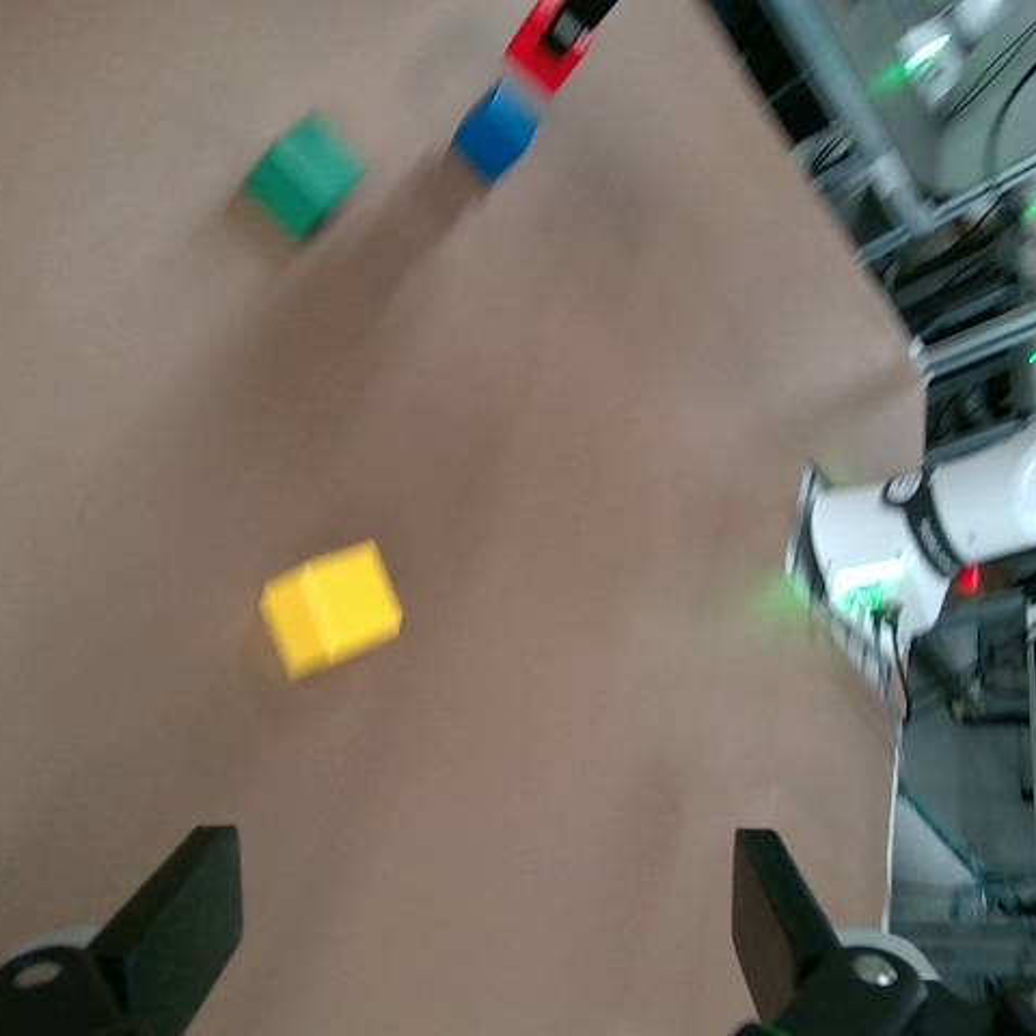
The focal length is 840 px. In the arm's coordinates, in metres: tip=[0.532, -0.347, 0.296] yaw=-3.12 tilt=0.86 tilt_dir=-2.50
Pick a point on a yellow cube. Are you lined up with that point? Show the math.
Yellow cube: at (329, 609)
Where the gripper would land if it went straight down: (57, 854)
Error right in the picture ~ 0.108 m
Error up in the picture ~ 0.127 m
Picture right, in the arm's axes = (cos(yaw), sin(yaw)) = (cos(-3.12), sin(-3.12)) = (-1.000, -0.022)
Picture up, in the arm's axes = (-sin(yaw), cos(yaw)) = (0.022, -1.000)
Move = error right * picture right + error up * picture up = 0.108 * (-1.000, -0.022) + 0.127 * (0.022, -1.000) = (-0.105, -0.129) m
Goal = tip + move = (0.532, -0.347) + (-0.105, -0.129) = (0.427, -0.476) m
Length of the move = sqrt((-0.105)**2 + (-0.129)**2) = 0.166 m
Lined up (within 0.02 m)? 0.166 >= 0.02, so no
